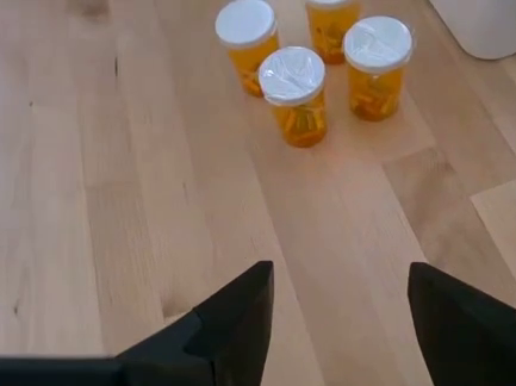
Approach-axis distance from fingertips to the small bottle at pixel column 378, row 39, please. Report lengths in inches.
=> about 7.2in
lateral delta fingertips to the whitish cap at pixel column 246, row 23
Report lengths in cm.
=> left by 5.4cm
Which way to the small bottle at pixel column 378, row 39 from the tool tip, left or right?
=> right
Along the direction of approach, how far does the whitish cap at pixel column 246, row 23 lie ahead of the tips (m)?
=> about 0.211m
